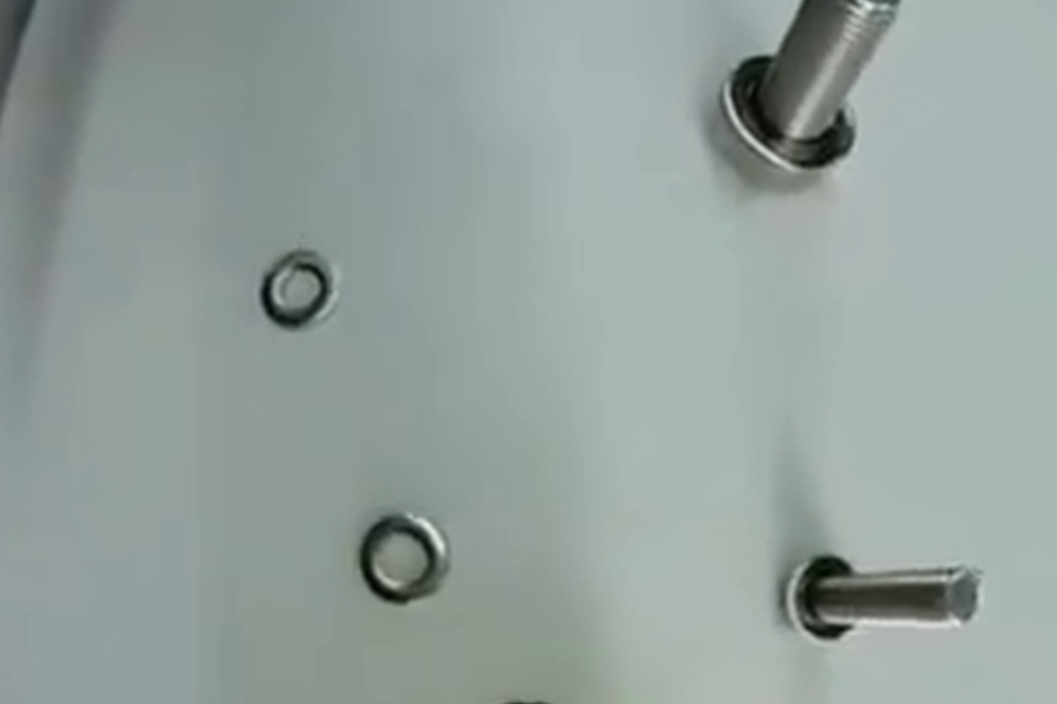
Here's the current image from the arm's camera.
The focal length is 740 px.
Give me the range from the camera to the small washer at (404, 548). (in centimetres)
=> 15.9 cm, roughly.
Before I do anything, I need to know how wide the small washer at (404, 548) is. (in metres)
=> I'd put it at 0.020 m.
